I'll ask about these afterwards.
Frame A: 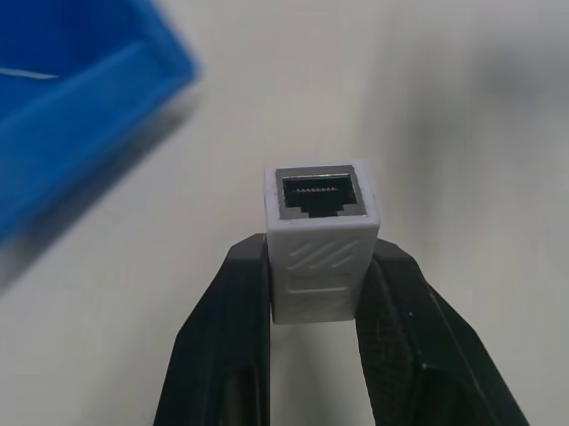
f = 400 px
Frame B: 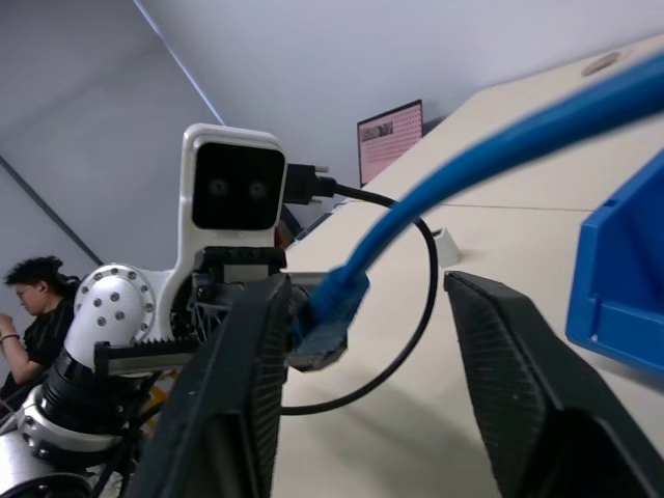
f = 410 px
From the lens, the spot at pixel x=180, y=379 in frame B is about 0.064 metres away.
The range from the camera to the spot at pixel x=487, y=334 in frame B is 0.076 metres.
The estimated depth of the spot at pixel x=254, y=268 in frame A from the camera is 0.078 metres.
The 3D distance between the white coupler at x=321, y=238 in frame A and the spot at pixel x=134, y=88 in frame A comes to 0.121 metres.
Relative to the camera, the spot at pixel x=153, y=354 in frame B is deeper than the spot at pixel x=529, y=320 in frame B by 0.087 metres.
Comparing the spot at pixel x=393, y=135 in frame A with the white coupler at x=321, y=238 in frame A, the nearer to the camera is the white coupler at x=321, y=238 in frame A.
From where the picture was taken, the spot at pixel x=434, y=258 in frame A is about 0.156 metres away.
